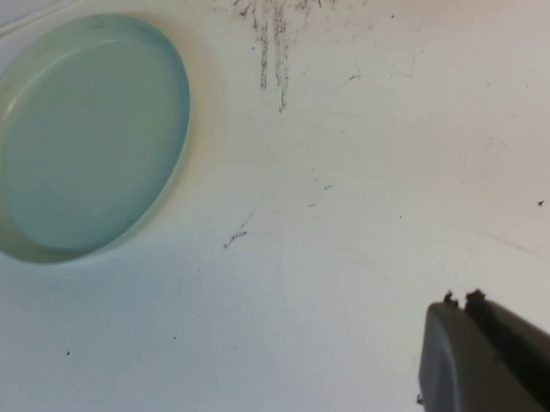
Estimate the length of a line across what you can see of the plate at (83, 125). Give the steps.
Actual span ≈ 18.4 cm
Opposite edges: (18, 259), (138, 19)
Apparent span = √((138 - 18)² + (259 - 19)²) = 268 px
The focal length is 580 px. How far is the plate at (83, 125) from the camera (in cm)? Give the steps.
Distance from the camera = focal length × actual span / apparent span = 580 × 18.4 / 268 = 39.8 cm
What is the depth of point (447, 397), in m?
0.083
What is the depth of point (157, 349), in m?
0.342
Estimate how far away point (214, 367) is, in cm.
32.4
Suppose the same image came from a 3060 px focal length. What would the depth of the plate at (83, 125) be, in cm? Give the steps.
Distance from the camera = focal length × actual span / apparent span = 3060 × 18.4 / 268 = 210.1 cm
